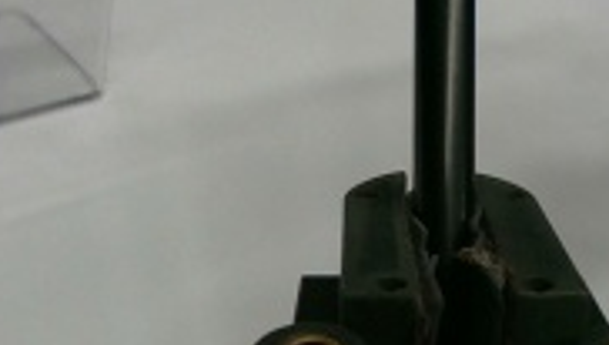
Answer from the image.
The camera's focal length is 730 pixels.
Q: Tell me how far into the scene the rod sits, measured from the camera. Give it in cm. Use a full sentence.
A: The rod has a depth from the camera of 9.5 centimetres.
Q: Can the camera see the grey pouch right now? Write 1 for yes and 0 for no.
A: 0
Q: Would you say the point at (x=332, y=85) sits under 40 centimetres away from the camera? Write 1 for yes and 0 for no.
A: 1
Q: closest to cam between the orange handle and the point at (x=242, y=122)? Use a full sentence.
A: I don't see the orange handle anywhere in the frame.
